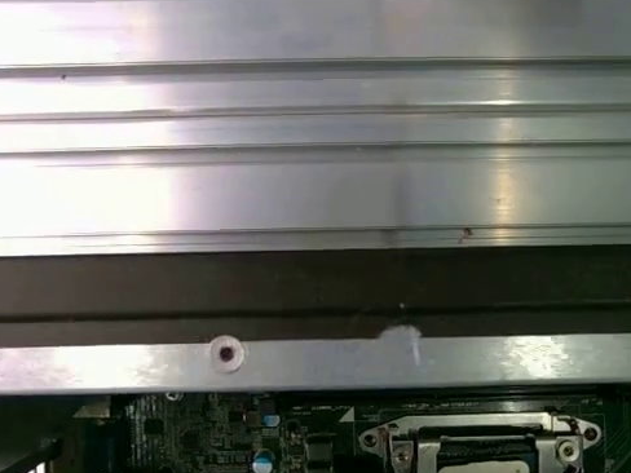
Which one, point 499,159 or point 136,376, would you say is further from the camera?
point 499,159

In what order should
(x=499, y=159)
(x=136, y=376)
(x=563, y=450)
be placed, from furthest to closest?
(x=499, y=159) > (x=563, y=450) > (x=136, y=376)

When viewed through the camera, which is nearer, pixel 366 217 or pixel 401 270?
pixel 401 270

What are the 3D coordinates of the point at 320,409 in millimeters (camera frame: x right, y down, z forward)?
(2, 72, 211)

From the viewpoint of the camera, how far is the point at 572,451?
0.20m

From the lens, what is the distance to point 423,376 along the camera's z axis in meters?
0.07

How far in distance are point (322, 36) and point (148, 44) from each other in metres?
0.08

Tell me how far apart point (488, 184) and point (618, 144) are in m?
0.06

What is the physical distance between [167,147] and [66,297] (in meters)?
0.18

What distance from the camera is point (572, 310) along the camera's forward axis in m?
0.07

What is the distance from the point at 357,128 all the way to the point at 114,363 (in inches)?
7.42

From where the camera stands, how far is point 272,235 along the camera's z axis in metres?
0.23

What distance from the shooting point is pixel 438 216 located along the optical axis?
23.1 cm

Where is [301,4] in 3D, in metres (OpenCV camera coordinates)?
(-0.006, -0.107, 0.242)

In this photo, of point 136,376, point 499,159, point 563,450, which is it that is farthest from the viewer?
point 499,159

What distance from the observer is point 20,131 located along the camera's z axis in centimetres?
23.6

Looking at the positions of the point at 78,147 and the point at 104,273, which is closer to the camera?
the point at 104,273

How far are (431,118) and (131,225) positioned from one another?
0.14 meters

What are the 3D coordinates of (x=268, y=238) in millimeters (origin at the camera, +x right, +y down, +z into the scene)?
(-21, 1, 234)

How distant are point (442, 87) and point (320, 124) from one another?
5.9 centimetres

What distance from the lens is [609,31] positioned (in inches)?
9.49

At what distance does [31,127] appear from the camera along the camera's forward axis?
0.777 ft

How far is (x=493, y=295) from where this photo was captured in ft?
0.22
